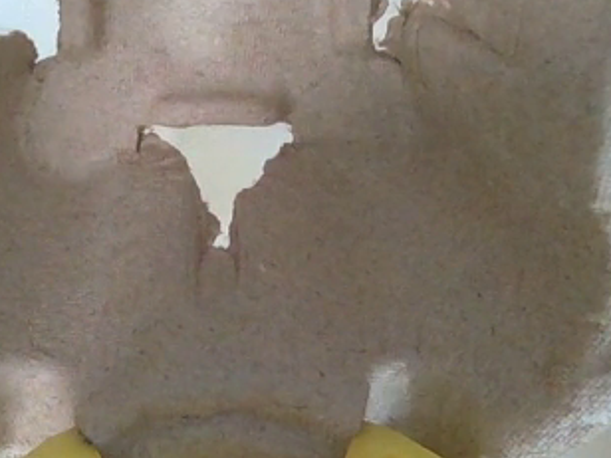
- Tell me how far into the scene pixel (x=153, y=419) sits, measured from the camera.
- 89 mm from the camera.
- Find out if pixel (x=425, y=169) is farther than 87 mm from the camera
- yep
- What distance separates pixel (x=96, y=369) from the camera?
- Depth: 93 mm.
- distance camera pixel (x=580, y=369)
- Around 92 mm.
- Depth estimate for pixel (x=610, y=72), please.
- Roughly 81 mm from the viewpoint.
